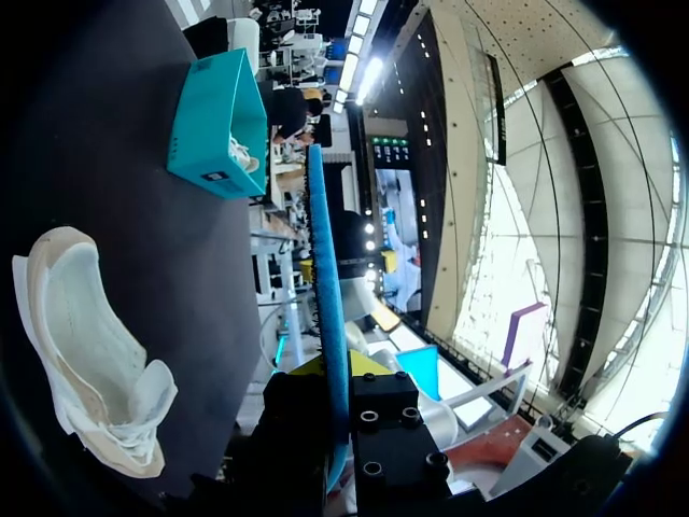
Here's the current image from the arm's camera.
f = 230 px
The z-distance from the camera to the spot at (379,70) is five hundred eight centimetres.
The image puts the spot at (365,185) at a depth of six hundred fifty-eight centimetres.
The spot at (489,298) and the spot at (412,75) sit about six hundred seventy-six centimetres from each other.
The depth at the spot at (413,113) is five hundred eighty-five centimetres.
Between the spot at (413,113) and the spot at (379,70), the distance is one hundred eighty-one centimetres.
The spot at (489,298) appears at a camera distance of four hundred forty-four centimetres.
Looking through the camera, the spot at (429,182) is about six hundred centimetres away.
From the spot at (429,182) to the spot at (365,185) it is one hundred ninety-one centimetres.
